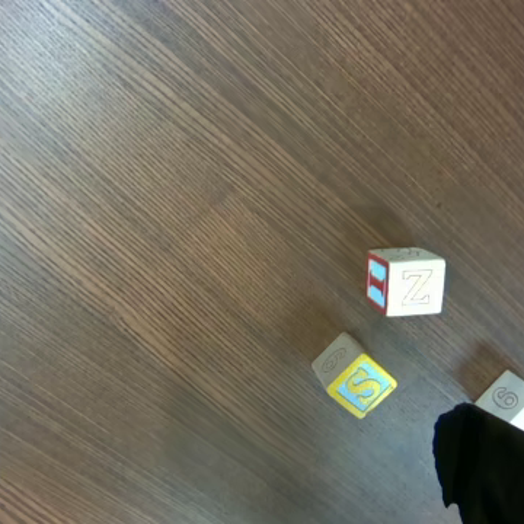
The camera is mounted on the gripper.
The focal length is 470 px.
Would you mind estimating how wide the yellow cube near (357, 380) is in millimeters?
39 mm

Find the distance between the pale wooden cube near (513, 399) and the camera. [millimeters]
276 mm

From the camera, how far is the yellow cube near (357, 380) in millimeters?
253 mm

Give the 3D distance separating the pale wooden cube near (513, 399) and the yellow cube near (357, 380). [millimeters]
103 mm

